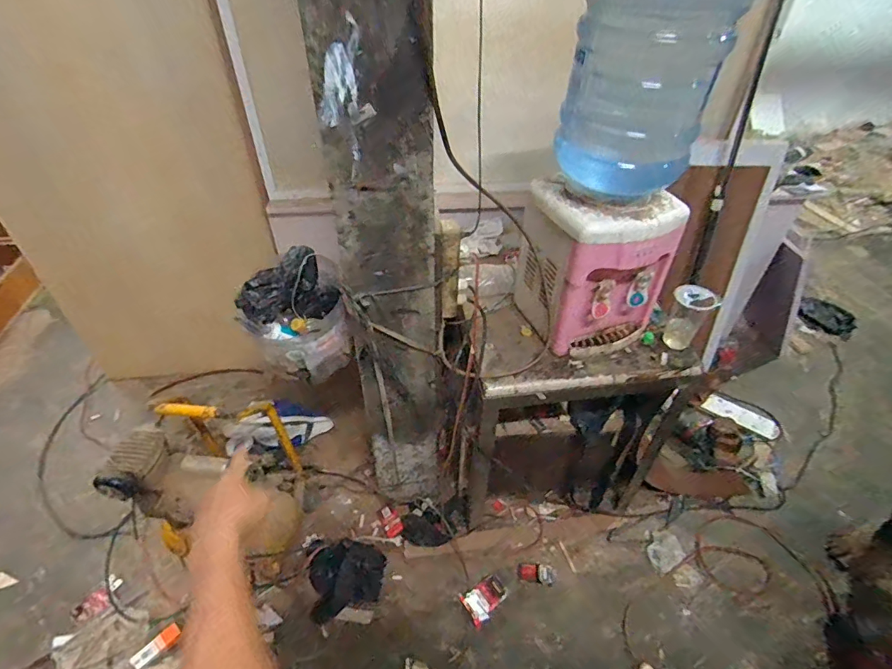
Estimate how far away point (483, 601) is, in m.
1.35
